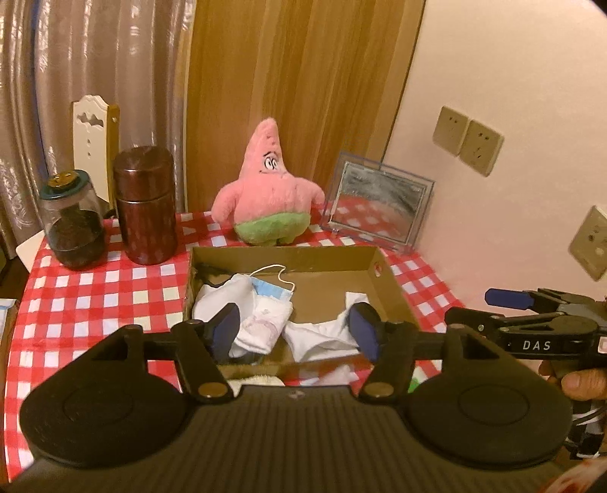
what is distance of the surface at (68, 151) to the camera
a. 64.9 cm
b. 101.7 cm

b.

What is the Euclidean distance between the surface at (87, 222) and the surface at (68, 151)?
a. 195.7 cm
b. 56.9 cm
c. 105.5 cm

c.

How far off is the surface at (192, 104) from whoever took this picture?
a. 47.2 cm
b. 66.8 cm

a.

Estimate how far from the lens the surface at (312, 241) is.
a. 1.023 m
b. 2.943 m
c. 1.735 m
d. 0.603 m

d.

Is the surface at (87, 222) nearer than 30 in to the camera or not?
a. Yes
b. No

a.

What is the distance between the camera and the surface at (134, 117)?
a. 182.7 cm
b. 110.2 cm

b.

